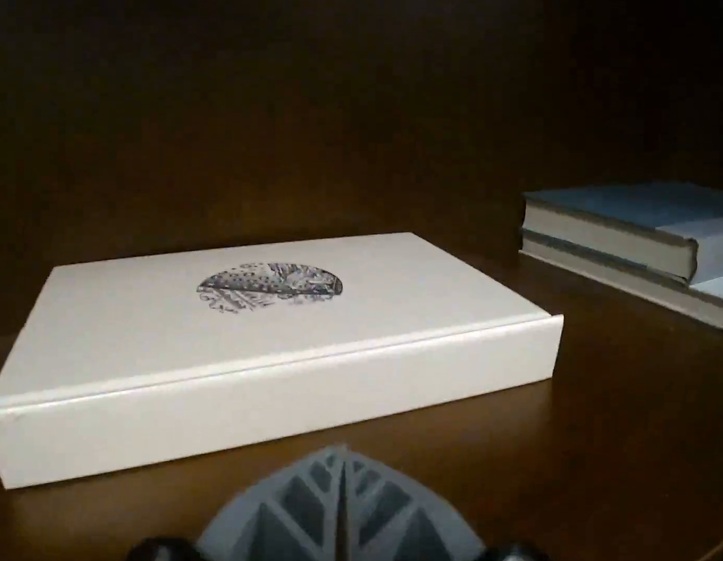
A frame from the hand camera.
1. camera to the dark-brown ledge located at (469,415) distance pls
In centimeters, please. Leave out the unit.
21.1
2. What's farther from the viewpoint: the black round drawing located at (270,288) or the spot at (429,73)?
spot at (429,73)
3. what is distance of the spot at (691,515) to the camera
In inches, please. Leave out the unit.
6.1
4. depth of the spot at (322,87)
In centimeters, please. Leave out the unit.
33.5
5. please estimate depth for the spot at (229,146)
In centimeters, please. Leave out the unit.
31.8
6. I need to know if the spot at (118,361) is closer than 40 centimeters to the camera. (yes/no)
yes
